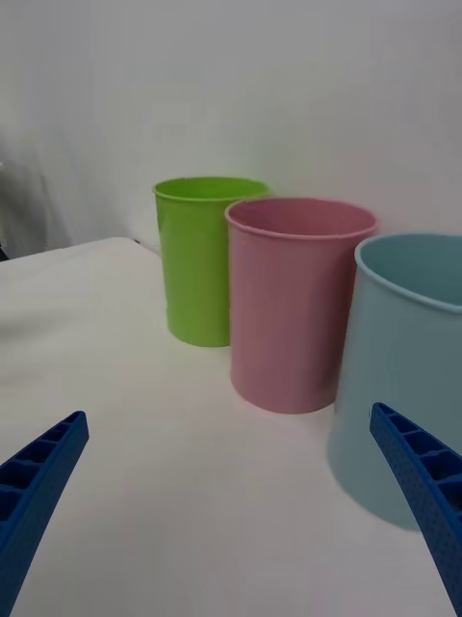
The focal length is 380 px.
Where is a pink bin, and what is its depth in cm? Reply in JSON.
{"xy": [291, 280], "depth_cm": 36.6}
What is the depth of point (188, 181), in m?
0.591
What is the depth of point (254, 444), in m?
0.411
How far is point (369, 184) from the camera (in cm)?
44.3
